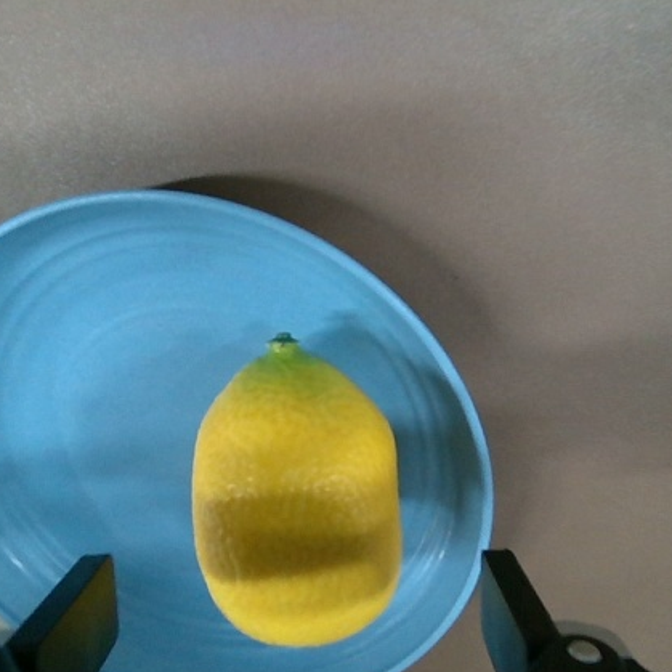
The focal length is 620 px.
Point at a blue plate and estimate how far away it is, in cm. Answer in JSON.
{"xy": [71, 348], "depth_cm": 21.1}
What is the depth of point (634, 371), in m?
0.194
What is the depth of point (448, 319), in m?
0.197
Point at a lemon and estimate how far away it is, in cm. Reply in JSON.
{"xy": [295, 453], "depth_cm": 16.2}
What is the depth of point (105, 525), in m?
0.237
